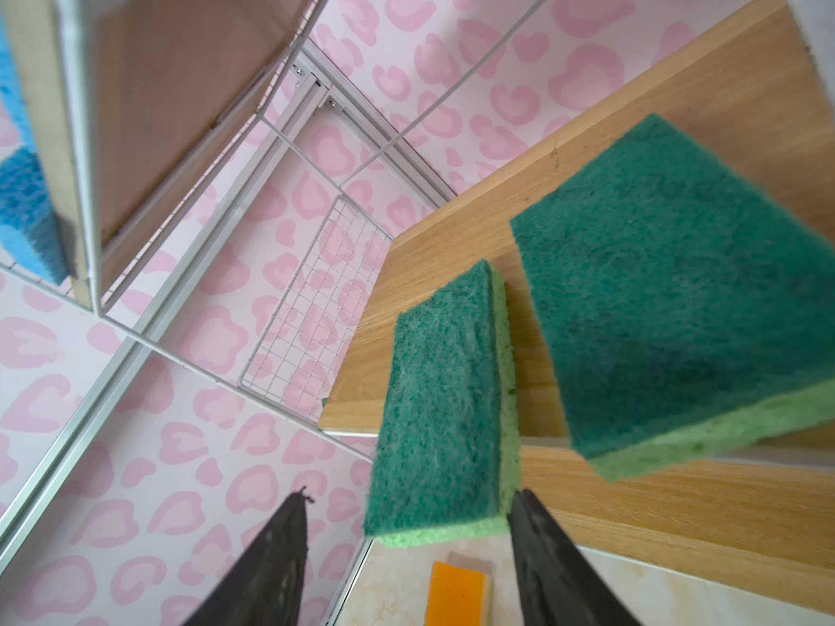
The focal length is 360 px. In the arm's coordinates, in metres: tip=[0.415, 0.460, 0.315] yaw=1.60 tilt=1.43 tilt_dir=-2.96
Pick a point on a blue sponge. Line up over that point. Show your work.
Blue sponge: at (7, 200)
Going straight down, the gripper lands at: (481, 545)
Error right in the image ≈ -0.038 m
Error up in the image ≈ 0.059 m
Image right, in the arm's axes = (cos(yaw), sin(yaw)) = (cos(1.60), sin(1.60)) = (-0.029, 1.000)
Image up, in the arm's axes = (-sin(yaw), cos(yaw)) = (-1.000, -0.029)
Move = error right · image right + error up · image up = -0.038 · (-0.029, 1.000) + 0.059 · (-1.000, -0.029) = (-0.058, -0.040) m
New position = tip + move = (0.415, 0.460) + (-0.058, -0.040) = (0.357, 0.420) m
Length of the move = √((-0.058)² + (-0.040)²) = 0.070 m
Already lined up (within 0.02 m)? 0.070 ≥ 0.02, so no
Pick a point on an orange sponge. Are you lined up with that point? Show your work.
Orange sponge: at (457, 595)
Going straight down, the gripper lands at: (481, 545)
Error right in the image ≈ -0.221 m
Error up in the image ≈ 0.074 m, ignoring height (the point only appears below the landing spot because of the viewpoint)
Image right, in the arm's axes = (cos(yaw), sin(yaw)) = (cos(1.60), sin(1.60)) = (-0.029, 1.000)
Image up, in the arm's axes = (-sin(yaw), cos(yaw)) = (-1.000, -0.029)
Move = error right · image right + error up · image up = -0.221 · (-0.029, 1.000) + 0.074 · (-1.000, -0.029) = (-0.068, -0.223) m
New position = tip + move = (0.415, 0.460) + (-0.068, -0.223) = (0.347, 0.237) m
Length of the move = √((-0.068)² + (-0.223)²) = 0.233 m
Lined up (within 0.02 m)? 0.233 ≥ 0.02, so no
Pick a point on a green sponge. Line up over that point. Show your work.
Green sponge: at (718, 334)
Going straight down, the gripper lands at: (481, 545)
Error right in the image ≈ 0.081 m
Error up in the image ≈ 0.021 m
Image right, in the arm's axes = (cos(yaw), sin(yaw)) = (cos(1.60), sin(1.60)) = (-0.029, 1.000)
Image up, in the arm's axes = (-sin(yaw), cos(yaw)) = (-1.000, -0.029)
Move = error right · image right + error up · image up = 0.081 · (-0.029, 1.000) + 0.021 · (-1.000, -0.029) = (-0.023, 0.080) m
New position = tip + move = (0.415, 0.460) + (-0.023, 0.080) = (0.392, 0.540) m
Length of the move = √((-0.023)² + 0.080²) = 0.083 m
Already lined up (within 0.02 m)? 0.083 ≥ 0.02, so no
